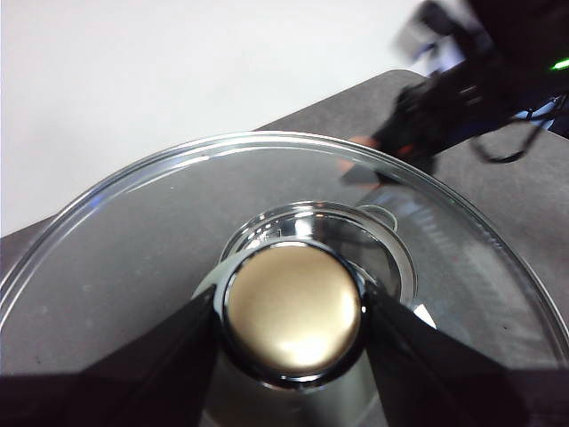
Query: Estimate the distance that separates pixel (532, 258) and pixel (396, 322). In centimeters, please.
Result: I'd say 67.3 cm.
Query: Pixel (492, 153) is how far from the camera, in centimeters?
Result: I'd say 86.7 cm.
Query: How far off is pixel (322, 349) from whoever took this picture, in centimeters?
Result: Maybe 10.2 cm.
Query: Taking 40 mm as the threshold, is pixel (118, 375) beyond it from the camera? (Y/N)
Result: Y
